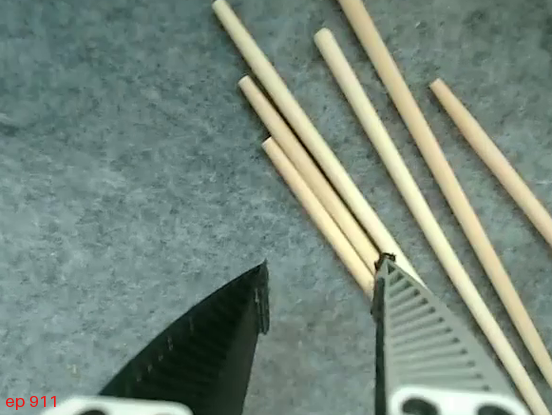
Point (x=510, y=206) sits 15 cm from the camera.
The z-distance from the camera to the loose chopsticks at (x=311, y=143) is 14 cm.
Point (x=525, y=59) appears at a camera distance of 14 cm.
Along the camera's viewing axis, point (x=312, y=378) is 17 cm out.
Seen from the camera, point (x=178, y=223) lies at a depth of 15 cm.
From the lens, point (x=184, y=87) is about 14 cm away.
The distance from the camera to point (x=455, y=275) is 15 cm.
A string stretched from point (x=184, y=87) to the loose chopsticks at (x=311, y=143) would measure 5 cm.
